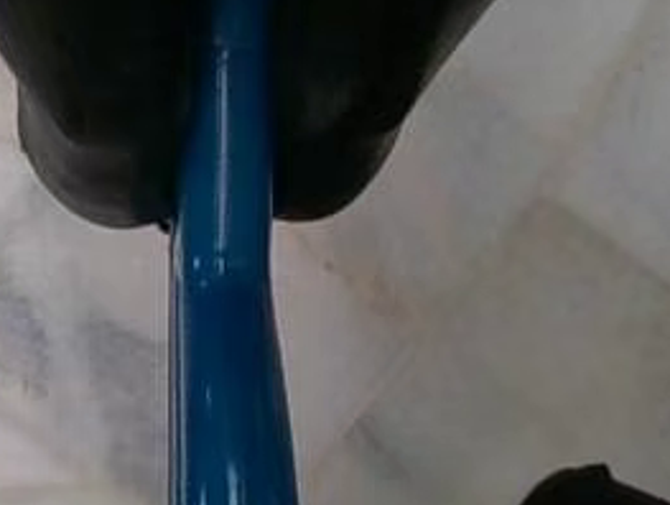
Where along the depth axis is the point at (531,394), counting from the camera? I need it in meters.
0.691m
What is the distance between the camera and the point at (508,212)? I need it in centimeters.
67.2cm
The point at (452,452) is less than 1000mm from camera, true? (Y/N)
Y
